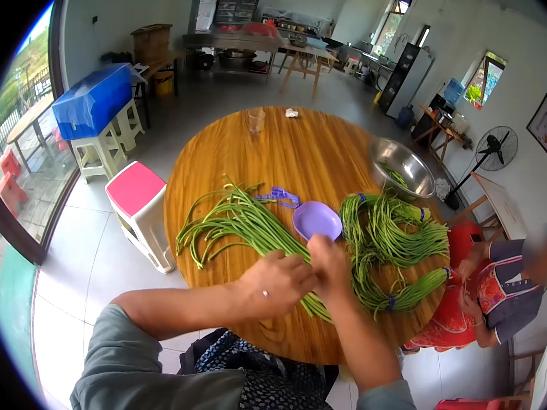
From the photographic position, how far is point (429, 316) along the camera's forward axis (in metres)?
0.439

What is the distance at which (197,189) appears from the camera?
58.6 cm

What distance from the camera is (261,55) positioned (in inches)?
121.13

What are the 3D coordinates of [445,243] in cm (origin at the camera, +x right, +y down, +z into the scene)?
(66.7, 15.0, 61.3)

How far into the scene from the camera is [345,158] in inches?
31.83

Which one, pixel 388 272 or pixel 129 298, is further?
pixel 388 272

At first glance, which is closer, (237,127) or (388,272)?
(388,272)

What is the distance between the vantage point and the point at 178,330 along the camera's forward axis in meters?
0.240

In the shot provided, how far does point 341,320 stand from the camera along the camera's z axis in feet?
0.978

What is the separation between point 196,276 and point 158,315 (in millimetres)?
208

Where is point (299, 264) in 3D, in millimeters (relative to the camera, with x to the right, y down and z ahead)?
(36, 85, 290)

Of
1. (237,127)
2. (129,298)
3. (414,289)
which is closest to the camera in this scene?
(129,298)

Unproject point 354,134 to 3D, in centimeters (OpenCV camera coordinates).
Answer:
(41.1, -36.5, 98.5)

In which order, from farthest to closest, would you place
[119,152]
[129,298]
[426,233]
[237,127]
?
[119,152], [237,127], [426,233], [129,298]

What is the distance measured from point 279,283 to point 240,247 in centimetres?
25.2

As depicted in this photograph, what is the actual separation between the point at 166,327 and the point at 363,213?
617mm

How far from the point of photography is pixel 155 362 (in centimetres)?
19.8

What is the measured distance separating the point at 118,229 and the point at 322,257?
1398 mm

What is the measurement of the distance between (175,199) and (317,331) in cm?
49.9

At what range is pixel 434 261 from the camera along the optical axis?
58.0cm

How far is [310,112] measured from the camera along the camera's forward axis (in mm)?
1002

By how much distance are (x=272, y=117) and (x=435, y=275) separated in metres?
0.900
